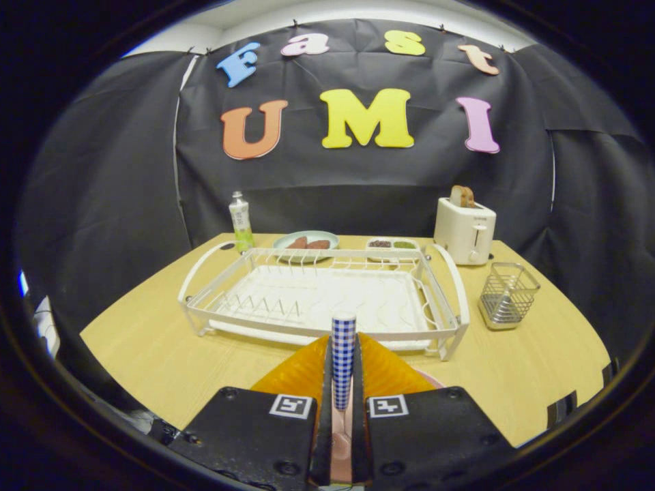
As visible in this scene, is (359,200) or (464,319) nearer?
(464,319)

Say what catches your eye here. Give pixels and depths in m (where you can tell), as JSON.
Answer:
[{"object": "white wire dish rack", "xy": [323, 300]}, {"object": "upright spoon", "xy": [343, 358], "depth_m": 0.107}, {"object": "metal mesh basket", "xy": [507, 294]}, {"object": "pink plate", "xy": [432, 379]}]

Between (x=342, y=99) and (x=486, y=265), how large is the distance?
83.8cm

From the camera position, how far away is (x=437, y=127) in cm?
64.3

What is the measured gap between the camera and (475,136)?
606 millimetres

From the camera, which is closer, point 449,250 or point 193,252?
point 449,250

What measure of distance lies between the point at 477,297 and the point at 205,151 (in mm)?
1151

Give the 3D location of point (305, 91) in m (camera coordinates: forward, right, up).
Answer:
(0.675, -0.110, 0.726)

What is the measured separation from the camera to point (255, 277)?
1.619 feet

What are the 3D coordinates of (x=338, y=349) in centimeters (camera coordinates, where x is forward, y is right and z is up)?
(10.8, 0.5, -6.5)

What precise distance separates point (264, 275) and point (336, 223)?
0.426 meters

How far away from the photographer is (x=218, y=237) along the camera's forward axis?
85.9 cm

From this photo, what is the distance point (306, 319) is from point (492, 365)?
304mm

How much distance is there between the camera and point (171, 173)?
2.594 feet

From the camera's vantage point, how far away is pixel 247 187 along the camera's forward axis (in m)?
0.841

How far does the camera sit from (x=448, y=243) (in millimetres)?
528

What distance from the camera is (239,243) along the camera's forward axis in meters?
0.647

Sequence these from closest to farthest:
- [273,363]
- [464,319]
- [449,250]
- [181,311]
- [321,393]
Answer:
[321,393], [464,319], [273,363], [181,311], [449,250]
